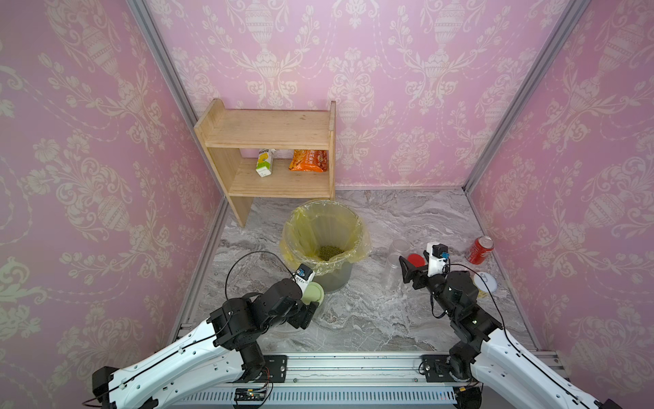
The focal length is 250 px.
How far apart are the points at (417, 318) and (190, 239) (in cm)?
88.7
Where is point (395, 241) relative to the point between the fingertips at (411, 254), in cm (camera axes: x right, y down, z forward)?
-2.5, -2.8, 10.8
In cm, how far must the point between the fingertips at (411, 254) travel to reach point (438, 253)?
14.5
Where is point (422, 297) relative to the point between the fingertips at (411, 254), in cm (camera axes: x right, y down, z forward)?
6.8, 16.8, 9.9
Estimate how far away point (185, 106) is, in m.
0.92
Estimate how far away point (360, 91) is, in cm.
89.9
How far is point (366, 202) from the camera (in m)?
1.18
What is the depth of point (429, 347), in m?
0.79
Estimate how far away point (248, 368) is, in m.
0.64
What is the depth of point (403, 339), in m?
0.81
